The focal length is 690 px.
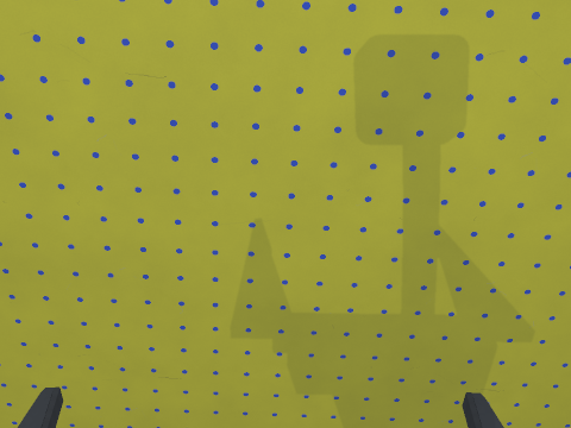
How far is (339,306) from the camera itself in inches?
17.09

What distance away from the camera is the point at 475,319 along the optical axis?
0.442m

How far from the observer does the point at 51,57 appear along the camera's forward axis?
0.335 metres

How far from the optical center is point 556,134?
1.193 feet

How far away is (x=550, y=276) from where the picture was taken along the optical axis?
421mm

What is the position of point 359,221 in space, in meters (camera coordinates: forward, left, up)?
(0.395, -0.043, -0.005)

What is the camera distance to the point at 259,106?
0.352 metres

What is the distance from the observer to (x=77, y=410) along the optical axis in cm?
49.3

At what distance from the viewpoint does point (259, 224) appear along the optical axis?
0.396m

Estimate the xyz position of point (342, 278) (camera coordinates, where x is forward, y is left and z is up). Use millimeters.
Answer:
(421, -34, -40)

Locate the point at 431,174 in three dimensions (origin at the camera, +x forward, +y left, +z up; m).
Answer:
(0.377, -0.079, 0.022)

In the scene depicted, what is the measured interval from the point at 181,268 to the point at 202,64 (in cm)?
13.3

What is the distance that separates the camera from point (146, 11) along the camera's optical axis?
32.2 centimetres
